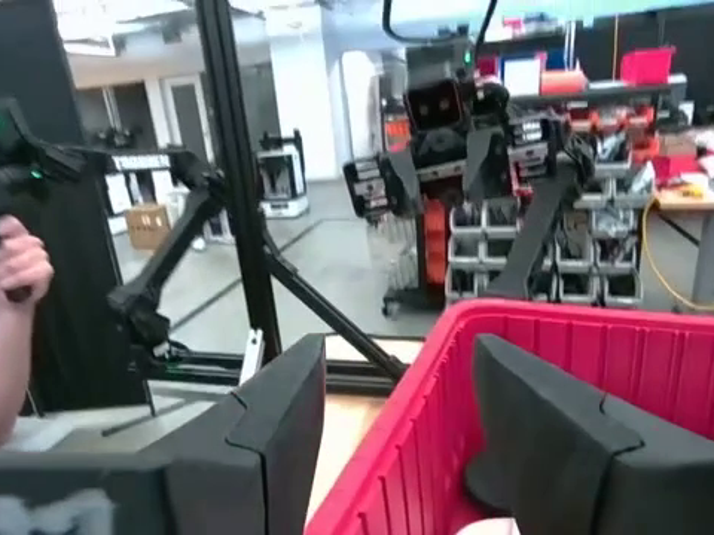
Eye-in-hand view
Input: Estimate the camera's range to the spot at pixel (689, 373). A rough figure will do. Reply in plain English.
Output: The spot at pixel (689, 373) sits 46 cm from the camera.
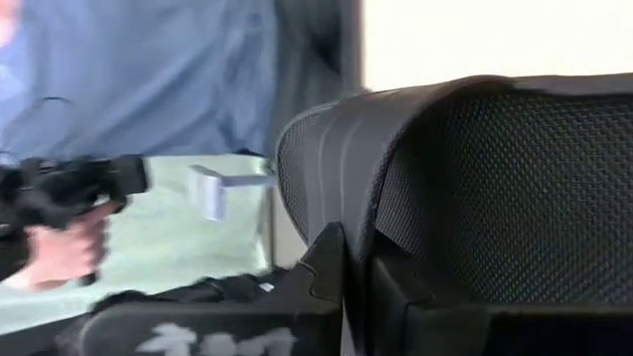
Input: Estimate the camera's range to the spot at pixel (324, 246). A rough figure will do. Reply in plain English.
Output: The spot at pixel (324, 246) sits 8 cm from the camera.
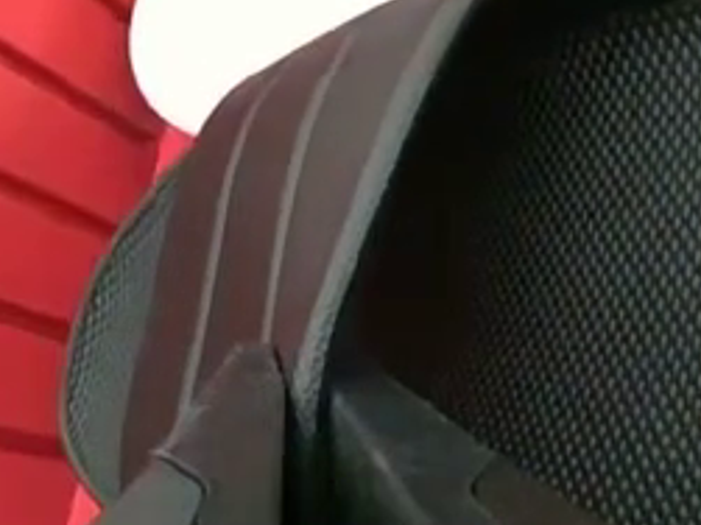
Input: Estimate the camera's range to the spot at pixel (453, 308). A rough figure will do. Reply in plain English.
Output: The spot at pixel (453, 308) sits 16 cm from the camera.
